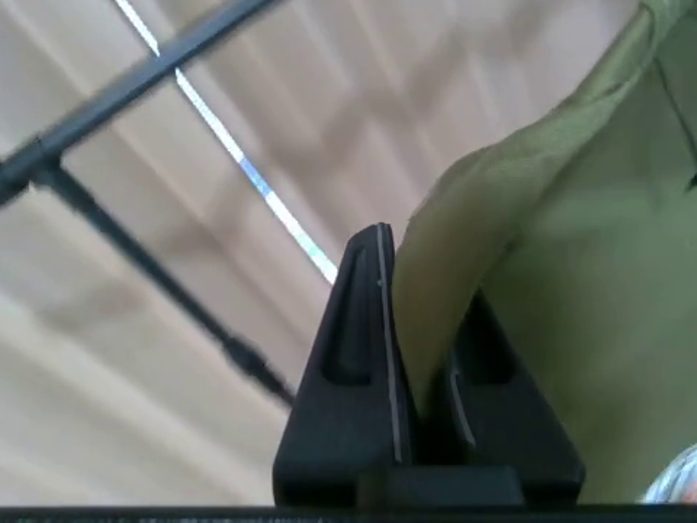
Operator: Could you estimate how far point 73,413 is from the camera in cm? Roughly is fine.
Robot: 77
Operator: How far away does point 215,201 sit from the point where this was shot in cm? Roughly is fine.
Robot: 67
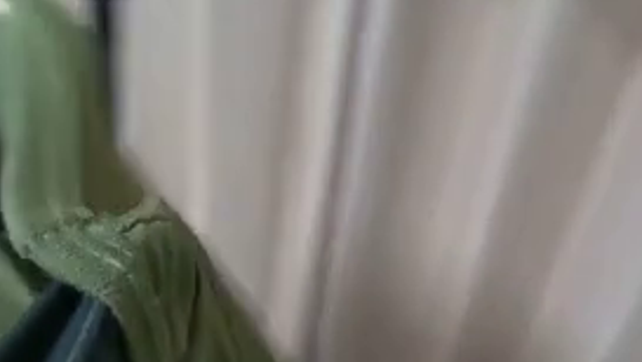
Operator: Could you estimate how far point 283,81 is from the camera in cm? Roughly is fine.
Robot: 85
Operator: How far away does point 579,170 sit from the point where this was shot in cm? Roughly is fine.
Robot: 73
